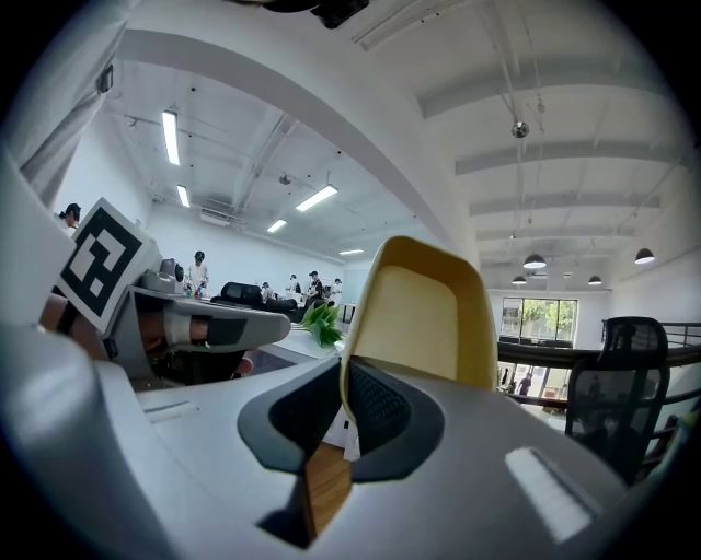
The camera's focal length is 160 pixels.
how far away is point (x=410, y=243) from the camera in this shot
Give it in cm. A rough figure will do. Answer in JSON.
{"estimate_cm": 16}
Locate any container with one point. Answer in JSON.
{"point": [423, 317]}
